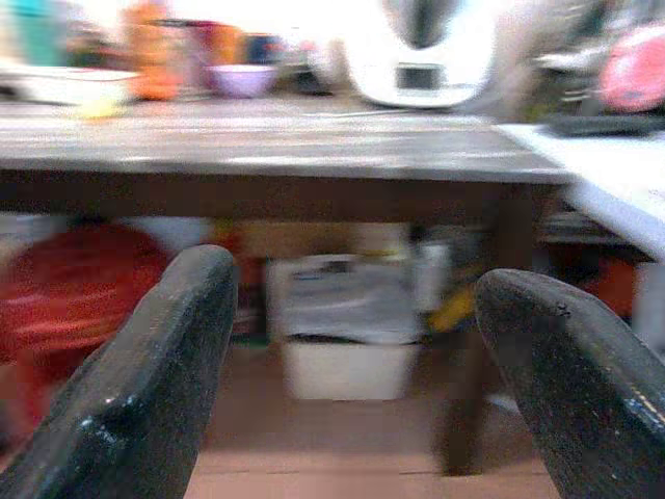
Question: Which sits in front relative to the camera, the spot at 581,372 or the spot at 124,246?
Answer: spot at 581,372

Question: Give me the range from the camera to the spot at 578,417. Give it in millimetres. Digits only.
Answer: 68

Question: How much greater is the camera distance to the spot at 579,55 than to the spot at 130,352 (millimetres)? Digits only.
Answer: 825

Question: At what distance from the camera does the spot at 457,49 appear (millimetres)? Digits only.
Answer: 884

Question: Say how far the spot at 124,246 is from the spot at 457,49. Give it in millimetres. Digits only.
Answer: 807

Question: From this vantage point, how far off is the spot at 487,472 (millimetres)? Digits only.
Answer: 914

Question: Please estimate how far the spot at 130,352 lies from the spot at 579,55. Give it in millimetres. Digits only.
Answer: 1072

